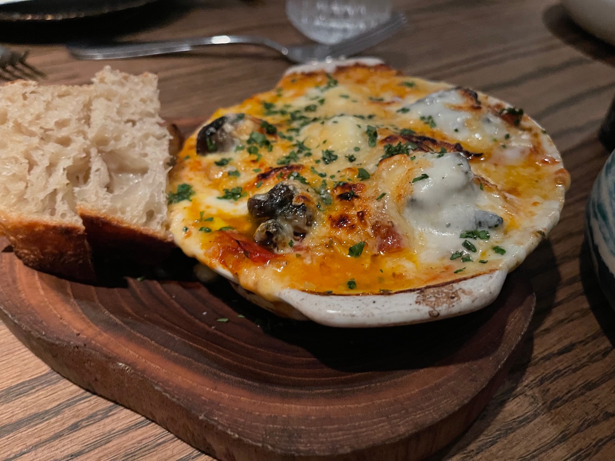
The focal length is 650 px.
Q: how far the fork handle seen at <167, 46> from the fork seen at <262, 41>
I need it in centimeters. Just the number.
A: 6.0
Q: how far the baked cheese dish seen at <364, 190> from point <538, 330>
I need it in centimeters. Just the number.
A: 8.1
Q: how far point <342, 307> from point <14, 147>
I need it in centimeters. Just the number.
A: 12.7
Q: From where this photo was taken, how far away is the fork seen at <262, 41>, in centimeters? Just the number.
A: 41.9
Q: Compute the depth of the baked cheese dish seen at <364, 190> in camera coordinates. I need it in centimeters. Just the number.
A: 21.6
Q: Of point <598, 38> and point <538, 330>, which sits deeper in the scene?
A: point <598, 38>
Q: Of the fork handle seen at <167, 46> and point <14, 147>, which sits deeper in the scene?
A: fork handle seen at <167, 46>
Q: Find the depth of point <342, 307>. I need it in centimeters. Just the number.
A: 18.2
